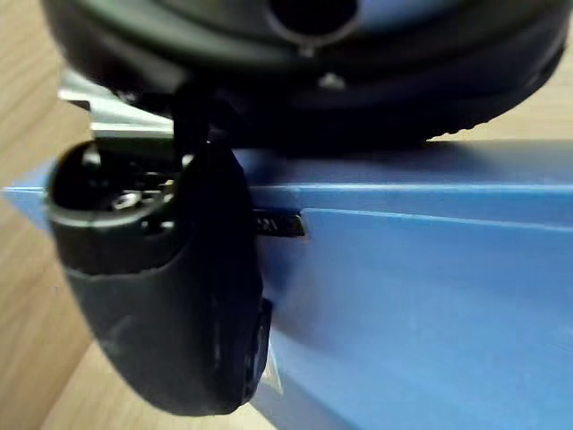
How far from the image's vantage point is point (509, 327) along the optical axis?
6.2 centimetres

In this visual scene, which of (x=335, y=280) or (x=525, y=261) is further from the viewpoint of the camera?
(x=335, y=280)

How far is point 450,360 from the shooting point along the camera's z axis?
0.254 ft

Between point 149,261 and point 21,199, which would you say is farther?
point 21,199

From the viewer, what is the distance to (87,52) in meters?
0.046

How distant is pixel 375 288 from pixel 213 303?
0.141ft

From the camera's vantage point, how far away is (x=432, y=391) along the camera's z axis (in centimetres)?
9.0

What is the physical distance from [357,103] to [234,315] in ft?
0.188

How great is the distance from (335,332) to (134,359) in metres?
0.061

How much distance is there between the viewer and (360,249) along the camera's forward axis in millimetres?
69

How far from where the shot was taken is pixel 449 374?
81 millimetres

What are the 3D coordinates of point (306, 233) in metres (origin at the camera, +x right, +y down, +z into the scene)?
(0.004, 0.004, 0.072)

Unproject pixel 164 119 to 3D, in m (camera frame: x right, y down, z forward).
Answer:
(-0.023, -0.018, 0.048)

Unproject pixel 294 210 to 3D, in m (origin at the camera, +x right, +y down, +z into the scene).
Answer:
(0.000, -0.002, 0.069)

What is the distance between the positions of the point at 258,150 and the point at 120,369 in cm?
6.8

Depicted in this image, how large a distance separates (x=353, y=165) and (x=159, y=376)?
7.0 centimetres

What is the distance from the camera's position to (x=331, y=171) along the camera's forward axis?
0.213ft

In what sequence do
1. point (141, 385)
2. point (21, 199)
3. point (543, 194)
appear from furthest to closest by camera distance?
point (21, 199) → point (141, 385) → point (543, 194)

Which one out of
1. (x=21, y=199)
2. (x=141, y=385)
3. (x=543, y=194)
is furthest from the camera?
(x=21, y=199)

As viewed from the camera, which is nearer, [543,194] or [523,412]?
[543,194]

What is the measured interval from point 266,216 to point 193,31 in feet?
0.145

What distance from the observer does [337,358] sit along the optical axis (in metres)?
0.105

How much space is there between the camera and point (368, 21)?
1.55 inches
